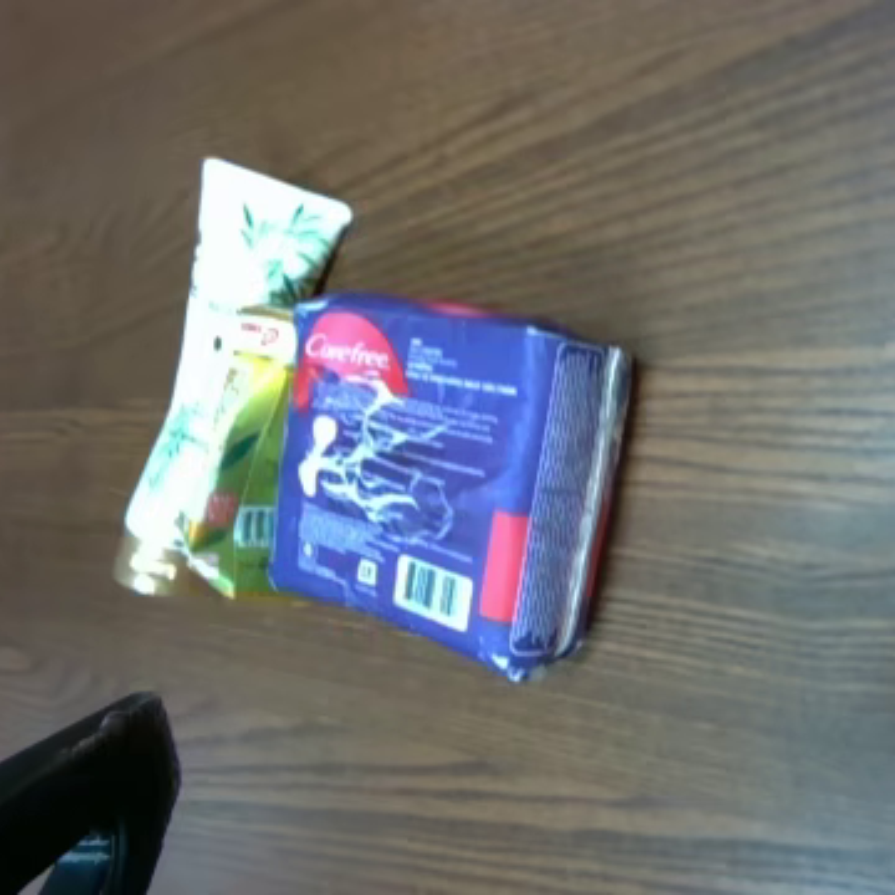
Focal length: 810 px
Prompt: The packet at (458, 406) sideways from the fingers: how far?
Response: 0.036 meters to the left

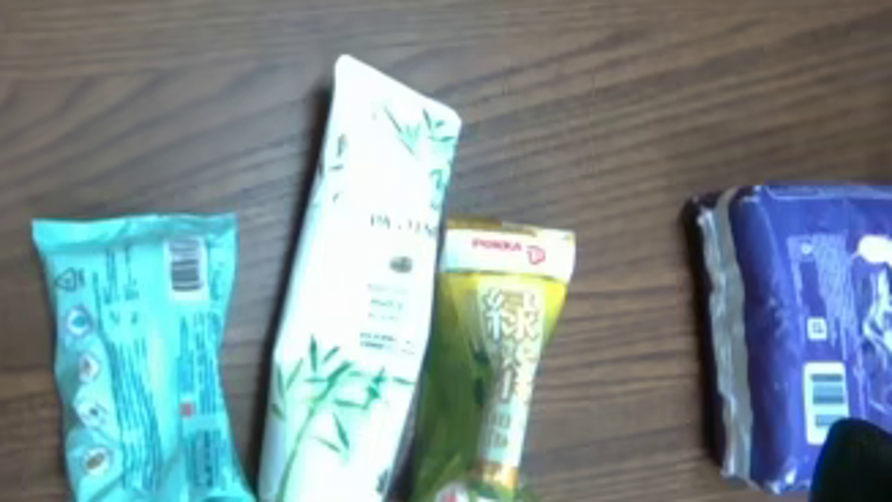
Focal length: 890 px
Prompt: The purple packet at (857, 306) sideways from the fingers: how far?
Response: 0.220 meters to the right

